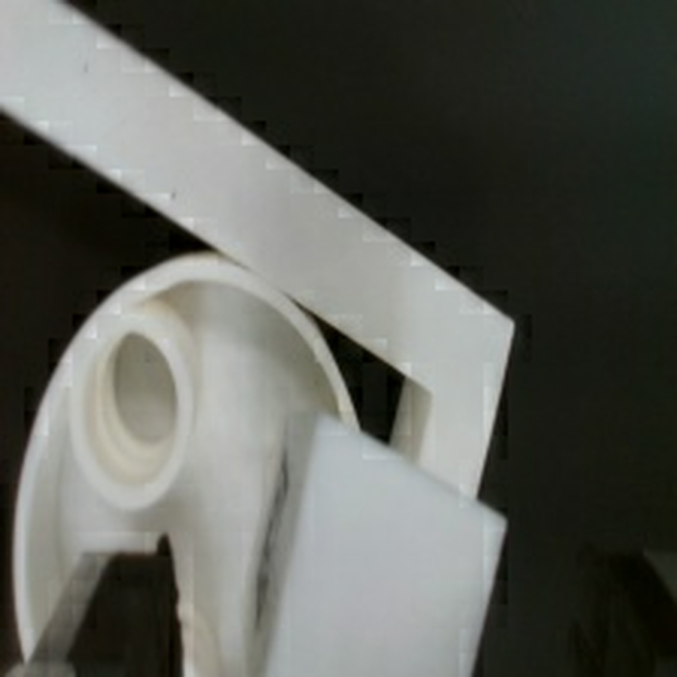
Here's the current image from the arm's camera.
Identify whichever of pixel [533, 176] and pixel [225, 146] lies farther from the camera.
Pixel [533, 176].
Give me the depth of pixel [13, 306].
15.1 centimeters.
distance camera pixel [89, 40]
12.0 centimeters.
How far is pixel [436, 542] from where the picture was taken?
7.9 centimeters.
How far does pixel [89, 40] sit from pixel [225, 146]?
3.5 centimeters.
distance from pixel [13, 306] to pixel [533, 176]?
17.5 centimeters.
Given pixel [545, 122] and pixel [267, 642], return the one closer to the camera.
Pixel [267, 642].
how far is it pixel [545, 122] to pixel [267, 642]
14.0 centimeters.
